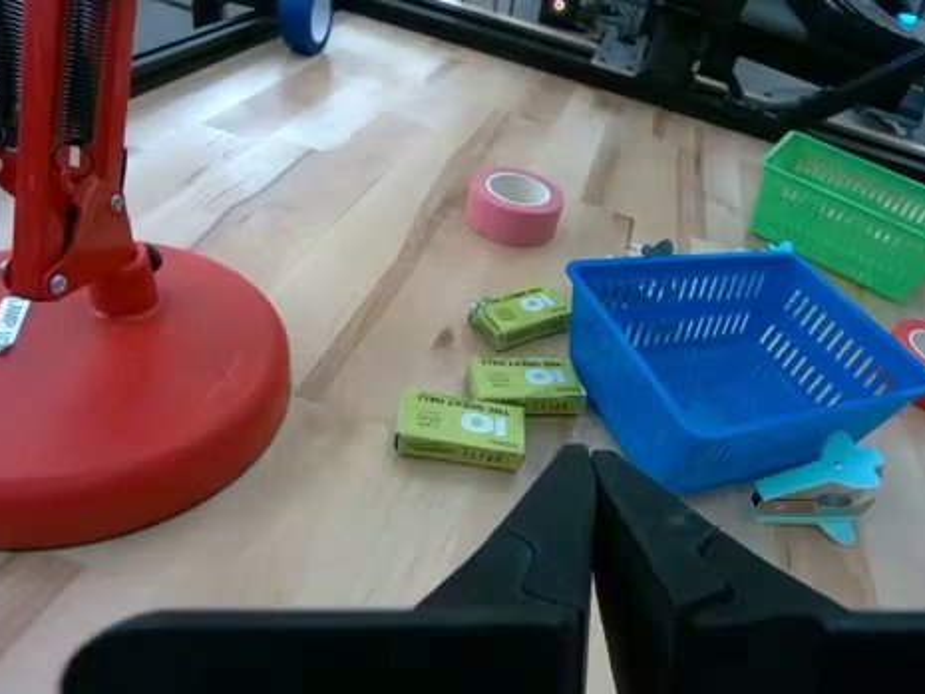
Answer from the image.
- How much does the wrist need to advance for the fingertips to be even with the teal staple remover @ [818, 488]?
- 7.0 in from the fingertips.
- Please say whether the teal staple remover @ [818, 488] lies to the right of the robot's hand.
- Yes.
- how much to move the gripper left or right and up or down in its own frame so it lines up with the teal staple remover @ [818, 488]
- It's 5.1 in right and 4.2 in down in the gripper's frame.
